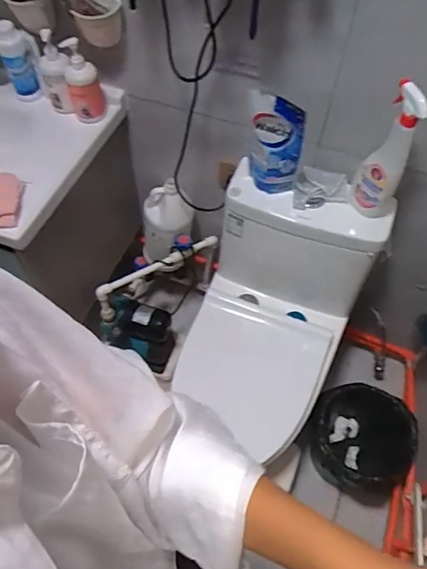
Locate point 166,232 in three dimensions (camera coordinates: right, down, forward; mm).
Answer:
(-138, -153, 1346)

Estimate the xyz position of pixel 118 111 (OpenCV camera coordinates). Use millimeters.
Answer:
(-228, -413, 1103)

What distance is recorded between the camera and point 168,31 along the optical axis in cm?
90.9

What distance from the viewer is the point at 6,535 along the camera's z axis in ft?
0.633

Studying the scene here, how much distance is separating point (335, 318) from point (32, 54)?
3.301 feet

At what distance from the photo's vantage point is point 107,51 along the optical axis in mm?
990

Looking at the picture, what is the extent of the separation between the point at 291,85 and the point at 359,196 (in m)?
0.284

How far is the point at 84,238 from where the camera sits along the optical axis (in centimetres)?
155.3

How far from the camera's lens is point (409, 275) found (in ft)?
4.370

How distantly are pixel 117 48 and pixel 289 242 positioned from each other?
575 millimetres

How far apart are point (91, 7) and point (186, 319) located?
1.074m

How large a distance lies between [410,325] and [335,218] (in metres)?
0.603

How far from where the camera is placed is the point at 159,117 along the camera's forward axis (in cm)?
120.2

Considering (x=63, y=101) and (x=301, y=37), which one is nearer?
(x=301, y=37)

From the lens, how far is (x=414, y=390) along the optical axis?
148.9cm

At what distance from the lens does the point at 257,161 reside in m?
1.050

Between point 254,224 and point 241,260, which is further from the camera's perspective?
point 241,260

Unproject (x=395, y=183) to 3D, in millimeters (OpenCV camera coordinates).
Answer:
(392, -218, 999)

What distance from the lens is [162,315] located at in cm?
141.6

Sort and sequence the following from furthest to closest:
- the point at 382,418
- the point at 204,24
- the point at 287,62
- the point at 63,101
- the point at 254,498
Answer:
the point at 382,418 > the point at 63,101 > the point at 287,62 > the point at 204,24 > the point at 254,498

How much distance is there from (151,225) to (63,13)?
569mm

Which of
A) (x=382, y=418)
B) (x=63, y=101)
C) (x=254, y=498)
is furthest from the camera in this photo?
(x=382, y=418)

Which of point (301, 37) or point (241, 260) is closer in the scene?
point (301, 37)
